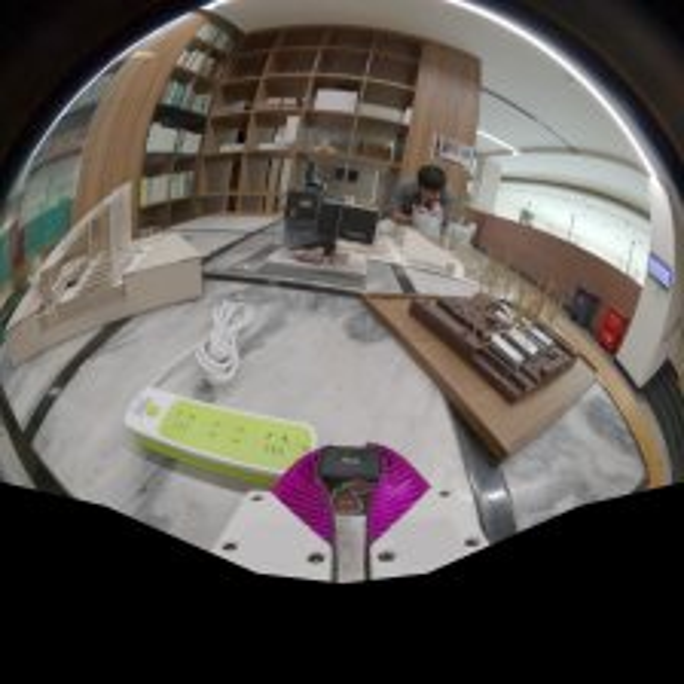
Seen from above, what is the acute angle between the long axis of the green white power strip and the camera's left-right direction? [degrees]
2
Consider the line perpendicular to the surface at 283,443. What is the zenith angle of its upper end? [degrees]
1
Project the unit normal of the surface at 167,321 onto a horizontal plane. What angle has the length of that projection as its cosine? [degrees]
90
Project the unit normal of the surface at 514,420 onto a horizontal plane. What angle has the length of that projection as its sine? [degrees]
0
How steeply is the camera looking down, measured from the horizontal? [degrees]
32
